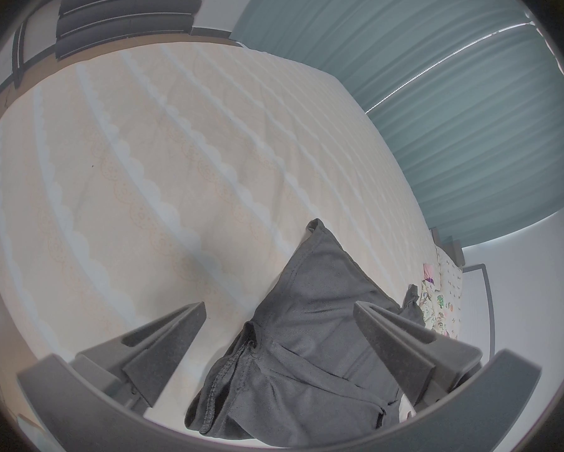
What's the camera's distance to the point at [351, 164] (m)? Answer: Approximately 0.381 metres.
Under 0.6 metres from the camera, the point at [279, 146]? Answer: Yes.
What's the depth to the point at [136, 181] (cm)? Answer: Approximately 11.3 centimetres.
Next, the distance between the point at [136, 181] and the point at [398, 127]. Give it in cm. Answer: Approximately 160.3 centimetres.
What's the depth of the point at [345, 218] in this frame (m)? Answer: Approximately 0.288 metres.
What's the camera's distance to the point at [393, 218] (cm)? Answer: Approximately 47.4 centimetres.
